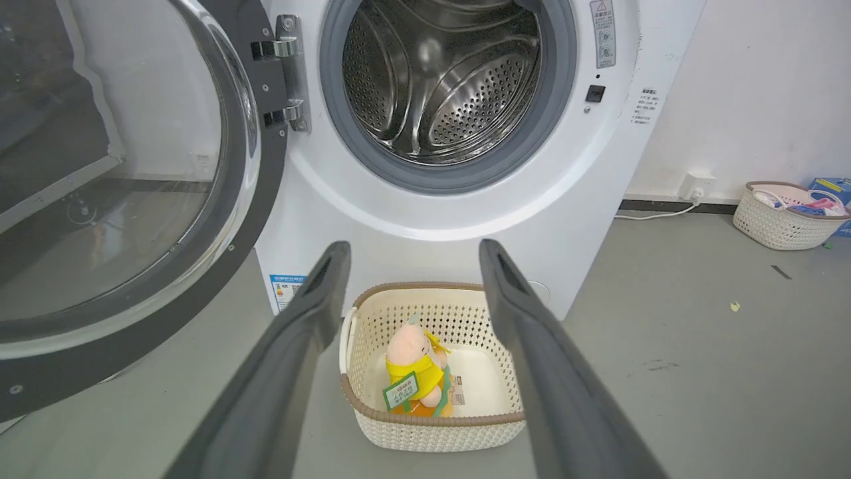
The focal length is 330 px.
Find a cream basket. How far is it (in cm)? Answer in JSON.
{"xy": [486, 423], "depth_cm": 39.9}
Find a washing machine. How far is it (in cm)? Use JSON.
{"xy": [311, 147], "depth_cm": 47.7}
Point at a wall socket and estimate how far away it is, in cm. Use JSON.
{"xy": [699, 180], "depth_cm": 108.7}
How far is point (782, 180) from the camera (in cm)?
111.7
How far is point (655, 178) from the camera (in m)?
1.116
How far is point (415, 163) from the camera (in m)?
0.531
